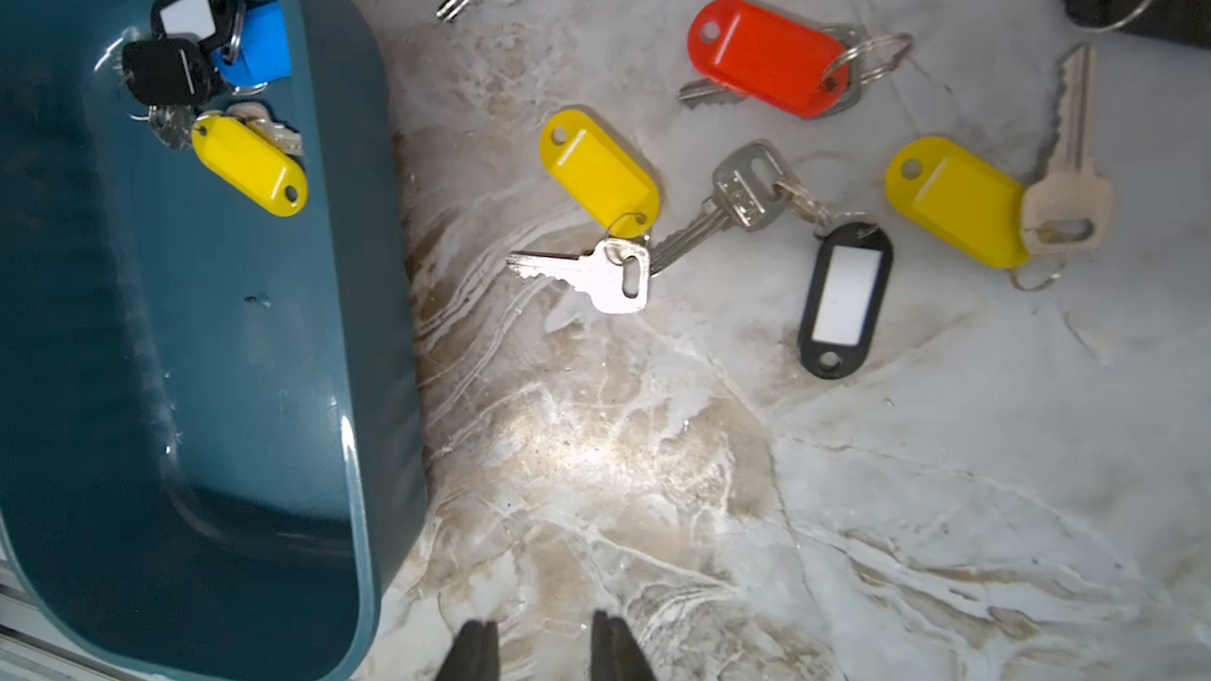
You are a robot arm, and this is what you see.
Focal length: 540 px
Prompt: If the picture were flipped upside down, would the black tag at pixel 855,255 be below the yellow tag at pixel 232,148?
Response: No.

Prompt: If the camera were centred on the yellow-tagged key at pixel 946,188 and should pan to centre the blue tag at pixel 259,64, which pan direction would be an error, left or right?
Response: Right.

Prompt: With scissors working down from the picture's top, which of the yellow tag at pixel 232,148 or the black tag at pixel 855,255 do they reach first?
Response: The yellow tag.

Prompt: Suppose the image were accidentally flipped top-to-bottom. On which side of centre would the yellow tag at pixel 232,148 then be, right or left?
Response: Left.

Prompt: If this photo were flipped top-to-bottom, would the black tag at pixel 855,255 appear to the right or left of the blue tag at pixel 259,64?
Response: Right.

